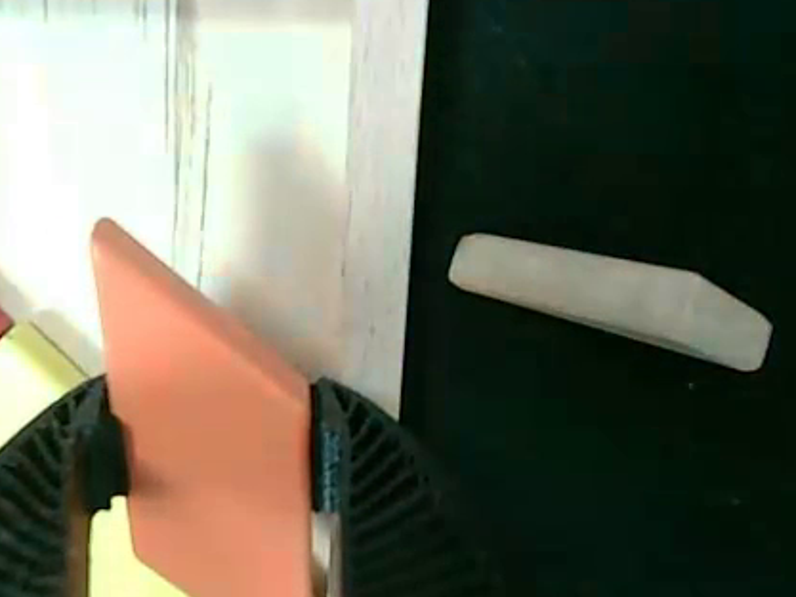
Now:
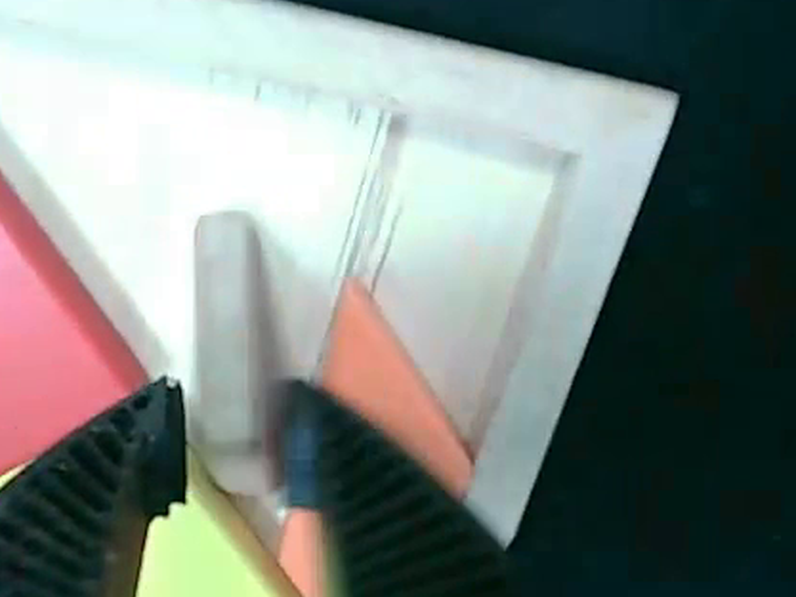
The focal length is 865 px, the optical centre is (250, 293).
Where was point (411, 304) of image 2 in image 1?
[242, 184]
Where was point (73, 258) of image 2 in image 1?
out of view
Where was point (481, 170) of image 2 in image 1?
[273, 32]
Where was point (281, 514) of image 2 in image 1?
hidden
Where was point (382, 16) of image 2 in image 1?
out of view
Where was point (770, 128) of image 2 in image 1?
out of view
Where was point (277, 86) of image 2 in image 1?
out of view
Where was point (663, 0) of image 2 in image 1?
out of view
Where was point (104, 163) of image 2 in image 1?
out of view
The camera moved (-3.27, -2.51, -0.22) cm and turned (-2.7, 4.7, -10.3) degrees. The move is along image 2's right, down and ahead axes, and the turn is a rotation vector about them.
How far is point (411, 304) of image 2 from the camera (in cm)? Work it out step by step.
Match in image 1: (242, 184)
Lens distortion: small
Corrected for the turn = (242, 184) rotated by (2.7, -4.7, 10.3) degrees = (194, 136)
Shift in x = 194 − 411 = -217 px
Pixels from centre = 194 − 250 = -56 px
Depth = (focal length × move right − pixels from centre × move ahead) ÷ shift = (865 × (-3.27) − (-56) × (-0.22)) ÷ (-217) = (-2828.55 − 12.32) ÷ (-217) = -2840.87 ÷ (-217) = 13.1 cm
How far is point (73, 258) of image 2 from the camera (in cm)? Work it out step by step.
Match in image 1: out of view, so can't triangulate
Depth by eye ≈ 13.3 cm
